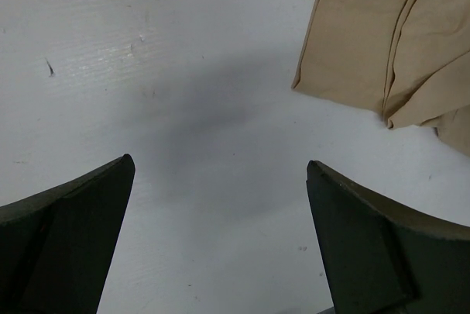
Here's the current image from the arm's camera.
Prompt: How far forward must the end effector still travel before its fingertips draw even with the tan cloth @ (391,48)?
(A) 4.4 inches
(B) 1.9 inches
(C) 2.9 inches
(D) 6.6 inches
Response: D

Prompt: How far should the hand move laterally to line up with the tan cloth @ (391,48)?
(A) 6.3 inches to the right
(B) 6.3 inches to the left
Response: A

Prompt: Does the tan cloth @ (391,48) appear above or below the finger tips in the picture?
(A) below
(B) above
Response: B

